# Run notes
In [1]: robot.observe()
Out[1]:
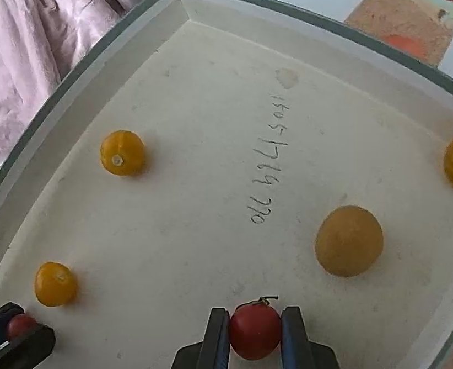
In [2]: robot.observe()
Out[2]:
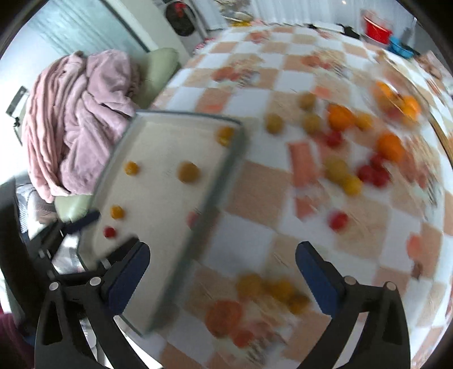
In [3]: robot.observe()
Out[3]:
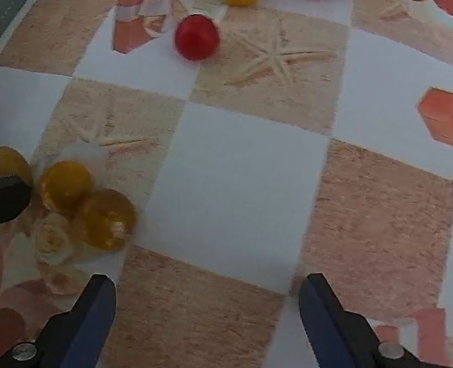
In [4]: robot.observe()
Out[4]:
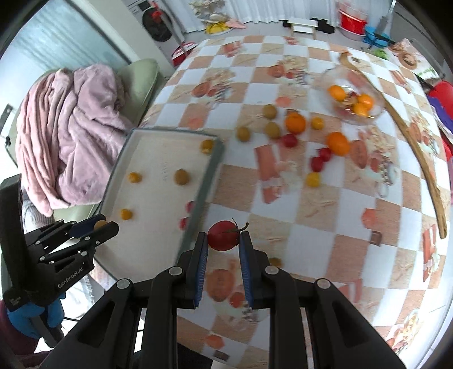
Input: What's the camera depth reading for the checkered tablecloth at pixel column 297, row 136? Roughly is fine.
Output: 254 millimetres
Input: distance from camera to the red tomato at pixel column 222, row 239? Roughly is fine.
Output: 113 millimetres
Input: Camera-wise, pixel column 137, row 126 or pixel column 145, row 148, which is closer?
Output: pixel column 145, row 148
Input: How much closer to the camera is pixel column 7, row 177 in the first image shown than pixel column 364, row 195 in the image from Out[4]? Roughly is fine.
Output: 35 millimetres
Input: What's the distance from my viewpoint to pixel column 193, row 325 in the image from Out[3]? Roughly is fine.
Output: 125 millimetres
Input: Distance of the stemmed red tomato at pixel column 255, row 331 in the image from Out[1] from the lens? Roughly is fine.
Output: 105 millimetres
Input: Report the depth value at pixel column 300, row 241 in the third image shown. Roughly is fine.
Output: 132 millimetres
